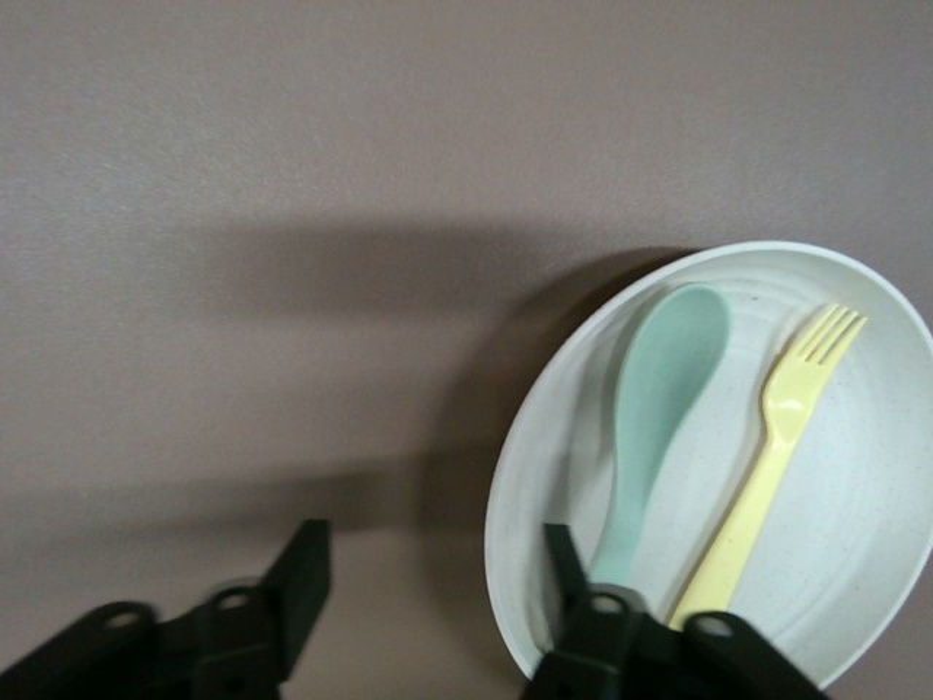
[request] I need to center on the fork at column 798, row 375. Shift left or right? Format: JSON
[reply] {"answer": "right"}
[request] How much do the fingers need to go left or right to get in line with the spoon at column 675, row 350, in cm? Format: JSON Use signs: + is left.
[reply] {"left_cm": -8.4}
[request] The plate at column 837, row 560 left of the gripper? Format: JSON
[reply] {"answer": false}
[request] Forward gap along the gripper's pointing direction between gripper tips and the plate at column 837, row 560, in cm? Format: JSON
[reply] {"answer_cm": 8.6}
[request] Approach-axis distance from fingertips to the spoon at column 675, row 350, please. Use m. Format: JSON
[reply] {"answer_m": 0.044}
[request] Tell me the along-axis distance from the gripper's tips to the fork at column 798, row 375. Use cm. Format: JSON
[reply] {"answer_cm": 6.8}
